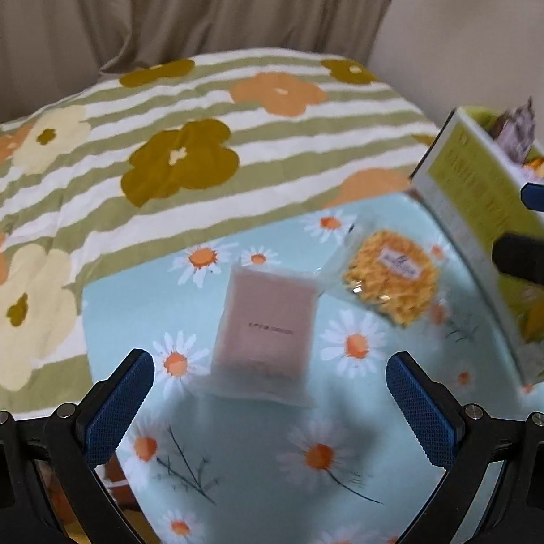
**Question:** Is the box located at <466, 180> more or less of a hazard to an arm working on the right side of the view than to one on the left?
**Answer:** more

**Question:** If you cut the photo in half but wanted to keep the part of the box located at <466, 180>, which half would you throw away, left or right?
**Answer:** left

